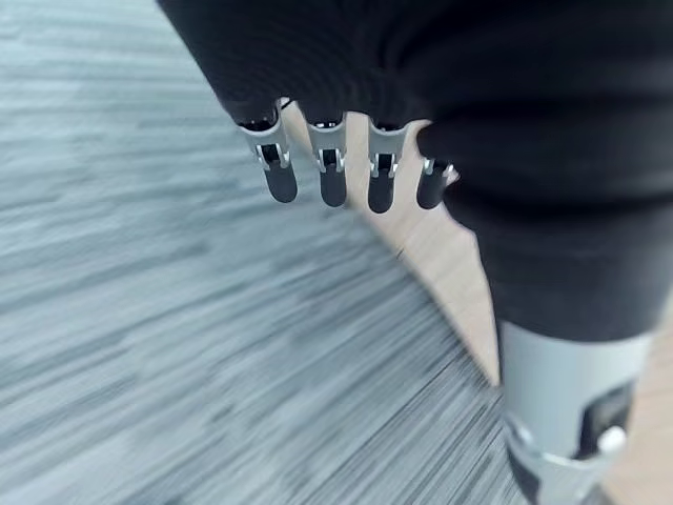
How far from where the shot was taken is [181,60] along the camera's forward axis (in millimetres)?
1040

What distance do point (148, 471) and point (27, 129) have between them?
73.0 cm

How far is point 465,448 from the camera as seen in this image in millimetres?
567

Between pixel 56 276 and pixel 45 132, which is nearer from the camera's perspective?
pixel 56 276

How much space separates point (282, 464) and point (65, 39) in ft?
3.884

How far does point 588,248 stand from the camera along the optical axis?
6.0cm

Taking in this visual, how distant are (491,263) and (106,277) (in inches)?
25.49

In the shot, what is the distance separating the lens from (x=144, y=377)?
0.484 meters

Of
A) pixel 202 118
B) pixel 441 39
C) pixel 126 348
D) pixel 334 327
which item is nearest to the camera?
pixel 441 39

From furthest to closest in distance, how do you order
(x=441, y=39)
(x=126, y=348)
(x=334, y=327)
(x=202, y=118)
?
(x=202, y=118), (x=334, y=327), (x=126, y=348), (x=441, y=39)

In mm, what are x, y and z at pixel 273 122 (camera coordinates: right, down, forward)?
(-25, -54, 119)

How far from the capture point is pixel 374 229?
0.858m

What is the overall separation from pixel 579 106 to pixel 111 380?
0.584 meters

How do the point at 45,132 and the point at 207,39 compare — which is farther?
the point at 45,132

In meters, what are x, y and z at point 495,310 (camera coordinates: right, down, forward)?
(0.038, 0.010, 0.082)

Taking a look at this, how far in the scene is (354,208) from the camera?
0.868 m

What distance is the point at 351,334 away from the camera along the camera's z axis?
0.638 metres

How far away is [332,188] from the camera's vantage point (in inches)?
7.44

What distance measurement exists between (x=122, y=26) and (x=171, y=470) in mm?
1231

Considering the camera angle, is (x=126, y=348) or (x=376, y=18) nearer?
(x=376, y=18)

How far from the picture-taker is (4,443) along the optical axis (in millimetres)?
390

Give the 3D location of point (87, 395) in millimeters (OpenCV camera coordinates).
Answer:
(-348, 169, 449)

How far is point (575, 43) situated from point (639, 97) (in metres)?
0.013
